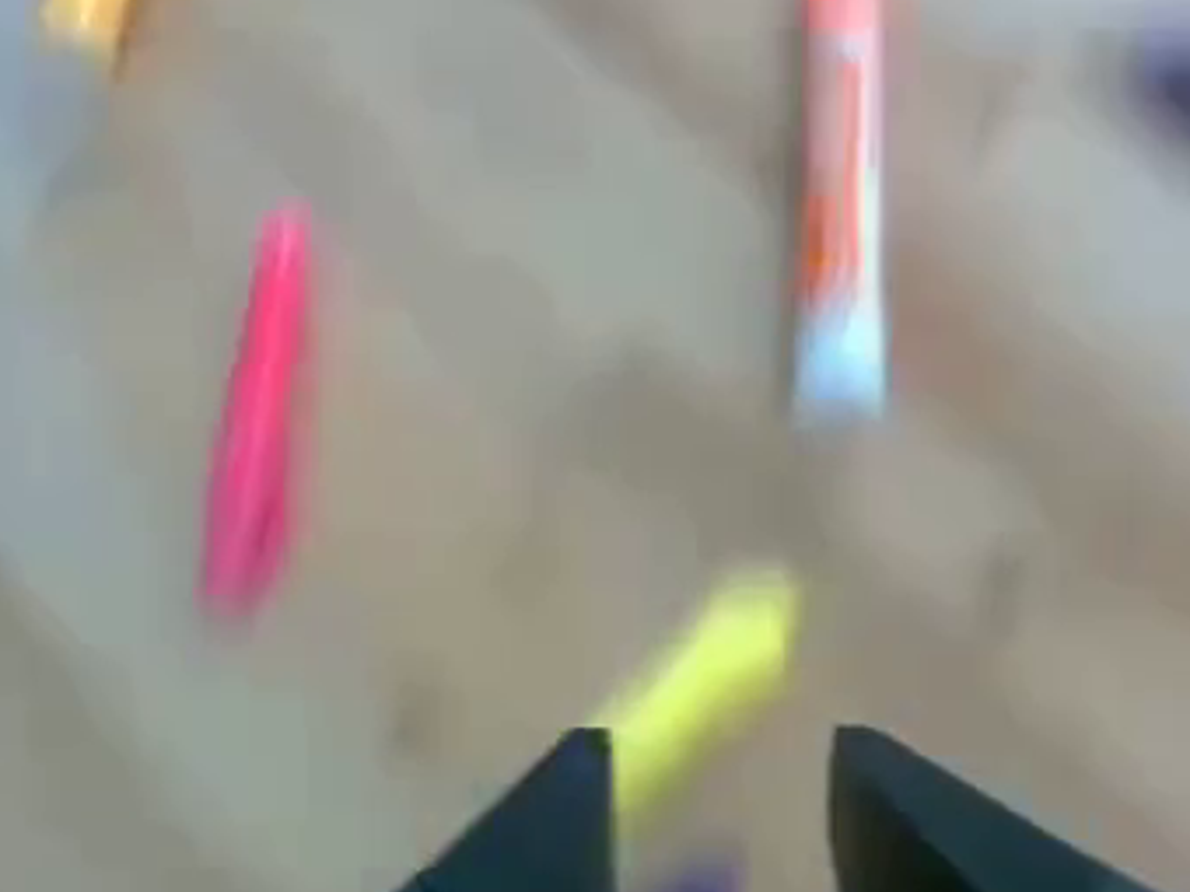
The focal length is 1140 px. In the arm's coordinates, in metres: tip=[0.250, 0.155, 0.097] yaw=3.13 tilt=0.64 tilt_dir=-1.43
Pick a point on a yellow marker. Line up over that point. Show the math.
Yellow marker: pixel (715, 676)
Spot straight below the gripper: (754, 850)
Error right in the image ≈ -0.006 m
Error up in the image ≈ 0.032 m
Image right, in the arm's axes = (cos(yaw), sin(yaw)) = (cos(3.13), sin(3.13)) = (-1.000, 0.012)
Image up, in the arm's axes = (-sin(yaw), cos(yaw)) = (-0.012, -1.000)
Move = error right * image right + error up * image up = -0.006 * (-1.000, 0.012) + 0.032 * (-0.012, -1.000) = (0.006, -0.032) m
Goal = tip + move = (0.250, 0.155) + (0.006, -0.032) = (0.256, 0.123) m
Distance to move = sqrt(0.006^2 + (-0.032)^2) = 0.033 m
Lined up before the move (within 0.02 m)? 0.033 >= 0.02, so no
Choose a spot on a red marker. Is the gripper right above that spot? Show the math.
Red marker: pixel (246, 498)
Spot straight below the gripper: (754, 850)
Error right in the image ≈ -0.104 m
Error up in the image ≈ 0.072 m
Image right, in the arm's axes = (cos(yaw), sin(yaw)) = (cos(3.13), sin(3.13)) = (-1.000, 0.012)
Image up, in the arm's axes = (-sin(yaw), cos(yaw)) = (-0.012, -1.000)
Move = error right * image right + error up * image up = -0.104 * (-1.000, 0.012) + 0.072 * (-0.012, -1.000) = (0.103, -0.073) m
Goal = tip + move = (0.250, 0.155) + (0.103, -0.073) = (0.353, 0.082) m
Distance to move = sqrt(0.103^2 + (-0.073)^2) = 0.126 m
Lined up (within 0.02 m)? 0.126 >= 0.02, so no
